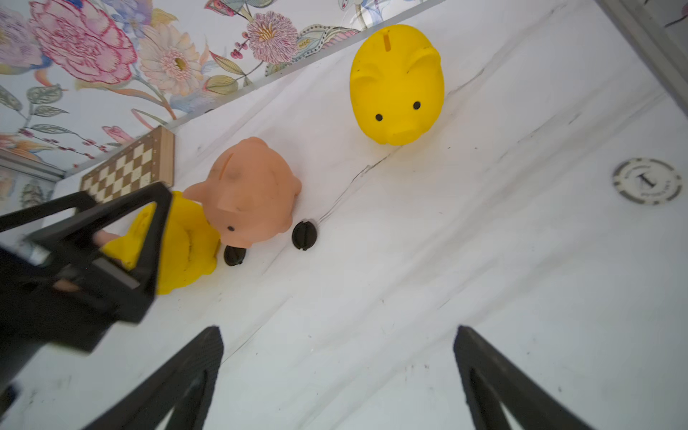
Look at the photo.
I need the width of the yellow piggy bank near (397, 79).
Looks like 8.8 cm.
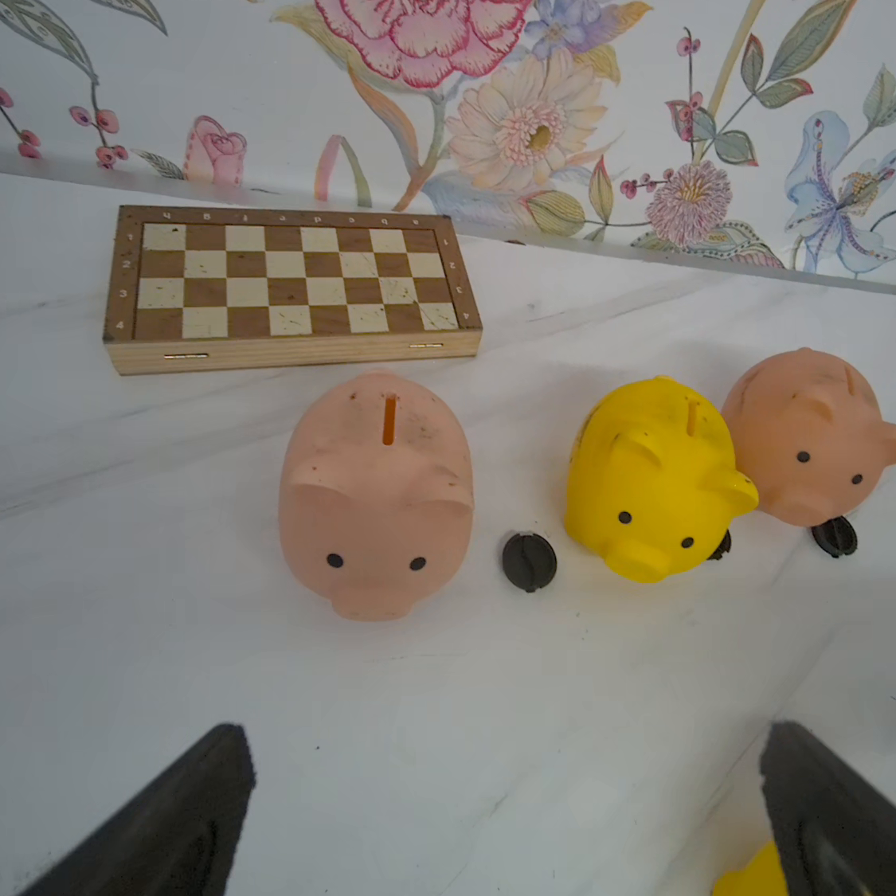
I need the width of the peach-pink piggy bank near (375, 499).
Looks like 8.4 cm.
